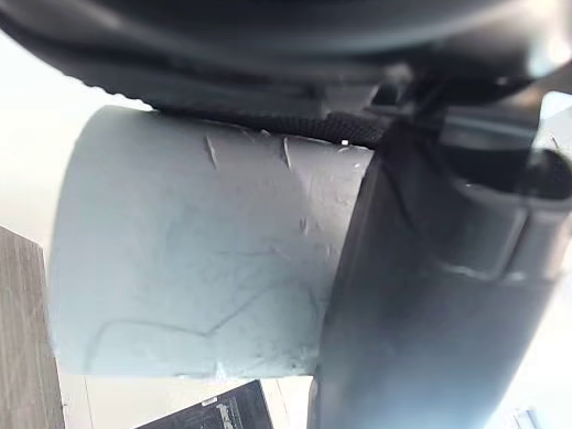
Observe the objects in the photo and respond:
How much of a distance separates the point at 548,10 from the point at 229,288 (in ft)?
0.245

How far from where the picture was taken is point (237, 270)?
78mm

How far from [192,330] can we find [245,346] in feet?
0.040

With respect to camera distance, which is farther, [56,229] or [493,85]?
[56,229]

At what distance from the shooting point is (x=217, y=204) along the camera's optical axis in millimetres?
80

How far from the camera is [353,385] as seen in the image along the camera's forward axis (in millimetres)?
69

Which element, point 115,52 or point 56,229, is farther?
point 56,229

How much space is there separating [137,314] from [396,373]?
56 mm

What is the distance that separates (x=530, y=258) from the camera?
0.158 feet

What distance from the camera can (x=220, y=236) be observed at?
79mm

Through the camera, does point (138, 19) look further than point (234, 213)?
No

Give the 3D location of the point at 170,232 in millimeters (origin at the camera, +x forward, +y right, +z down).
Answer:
(79, -26, 4)

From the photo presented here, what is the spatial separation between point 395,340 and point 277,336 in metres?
0.029

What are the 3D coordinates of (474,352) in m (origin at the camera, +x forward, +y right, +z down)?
(0.057, 0.034, 0.025)

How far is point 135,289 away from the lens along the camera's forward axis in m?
0.077

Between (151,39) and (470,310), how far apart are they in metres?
0.065

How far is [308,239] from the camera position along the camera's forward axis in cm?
8.0

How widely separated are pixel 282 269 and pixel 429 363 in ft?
0.119

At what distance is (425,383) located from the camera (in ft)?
0.203

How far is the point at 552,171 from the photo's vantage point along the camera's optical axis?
0.051m

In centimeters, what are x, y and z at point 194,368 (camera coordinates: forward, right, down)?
(7.8, -2.0, 3.4)
